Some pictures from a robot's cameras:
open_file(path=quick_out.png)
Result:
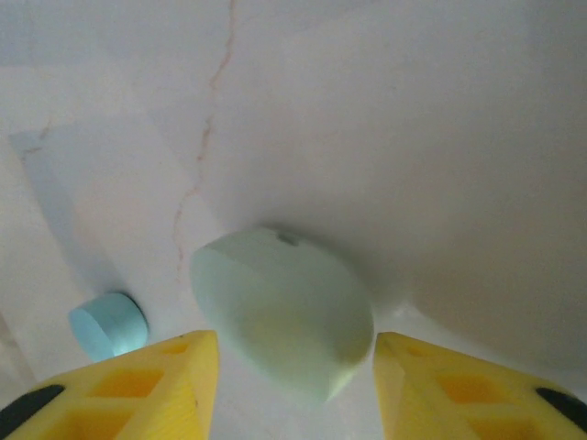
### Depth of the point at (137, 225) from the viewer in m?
About 0.173 m.

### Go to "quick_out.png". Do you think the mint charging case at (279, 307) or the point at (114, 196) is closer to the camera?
That would be the mint charging case at (279, 307).

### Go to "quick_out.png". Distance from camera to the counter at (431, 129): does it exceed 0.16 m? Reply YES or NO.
NO

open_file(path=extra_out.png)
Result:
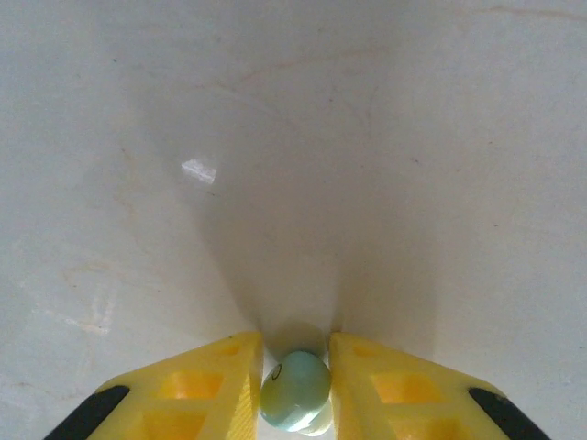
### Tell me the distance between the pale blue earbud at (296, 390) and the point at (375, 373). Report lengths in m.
Best guess: 0.024 m.

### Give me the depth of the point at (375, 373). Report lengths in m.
0.069 m, roughly.

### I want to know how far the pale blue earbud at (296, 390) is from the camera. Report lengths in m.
Estimated at 0.084 m.

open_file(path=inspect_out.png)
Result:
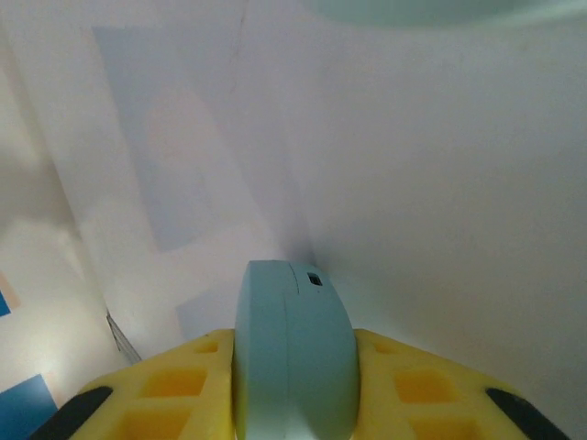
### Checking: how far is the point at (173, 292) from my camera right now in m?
0.258 m from the camera.

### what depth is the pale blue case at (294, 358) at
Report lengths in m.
I'd say 0.074 m.

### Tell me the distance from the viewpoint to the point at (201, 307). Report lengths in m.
I'd estimate 0.220 m.

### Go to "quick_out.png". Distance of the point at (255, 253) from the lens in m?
0.094 m from the camera.

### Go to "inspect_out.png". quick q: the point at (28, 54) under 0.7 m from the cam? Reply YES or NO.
YES

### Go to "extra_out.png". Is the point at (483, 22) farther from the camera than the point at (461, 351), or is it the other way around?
I'd go with the point at (461, 351).

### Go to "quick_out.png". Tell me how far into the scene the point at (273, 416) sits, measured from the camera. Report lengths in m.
Estimated at 0.163 m.

